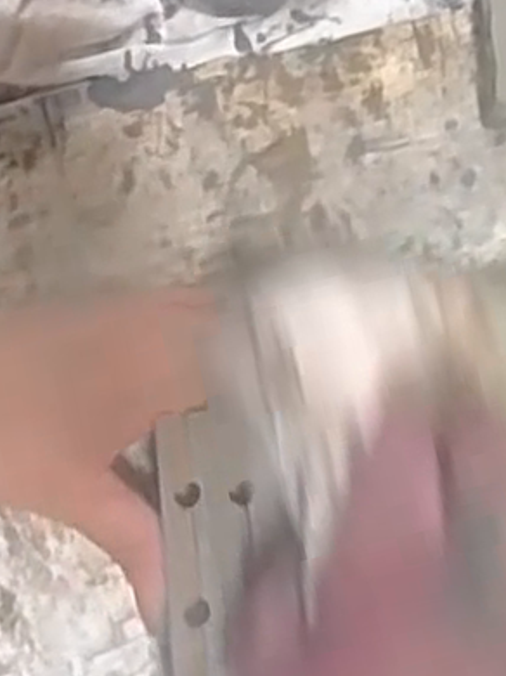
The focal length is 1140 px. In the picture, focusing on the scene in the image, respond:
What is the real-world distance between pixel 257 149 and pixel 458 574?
202 mm

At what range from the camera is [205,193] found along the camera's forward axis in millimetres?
401

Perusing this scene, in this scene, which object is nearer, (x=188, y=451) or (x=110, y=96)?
(x=188, y=451)

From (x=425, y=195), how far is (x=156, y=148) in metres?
0.097

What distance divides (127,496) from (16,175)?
137 mm

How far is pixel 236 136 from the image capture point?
405 millimetres

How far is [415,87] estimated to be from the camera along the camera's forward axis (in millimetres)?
408

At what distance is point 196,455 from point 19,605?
0.095 m

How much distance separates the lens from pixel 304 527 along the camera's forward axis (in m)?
0.275

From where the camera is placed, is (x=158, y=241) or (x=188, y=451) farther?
(x=158, y=241)

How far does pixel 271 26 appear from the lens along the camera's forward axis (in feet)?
1.338

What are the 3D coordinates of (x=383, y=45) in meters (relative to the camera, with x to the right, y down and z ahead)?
(0.048, -0.106, 0.410)

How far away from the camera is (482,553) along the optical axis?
246 mm

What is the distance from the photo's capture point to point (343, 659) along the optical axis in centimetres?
25.6

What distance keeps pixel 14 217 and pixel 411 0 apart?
6.43 inches

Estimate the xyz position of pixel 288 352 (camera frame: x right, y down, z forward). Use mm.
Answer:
(9, 3, 277)

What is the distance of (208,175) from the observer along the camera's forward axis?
402 millimetres

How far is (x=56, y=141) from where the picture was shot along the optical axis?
40.8cm

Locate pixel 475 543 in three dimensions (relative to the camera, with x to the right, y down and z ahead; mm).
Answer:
(48, 44, 246)

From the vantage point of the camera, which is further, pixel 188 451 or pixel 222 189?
pixel 222 189

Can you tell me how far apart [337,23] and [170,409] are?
0.166 meters
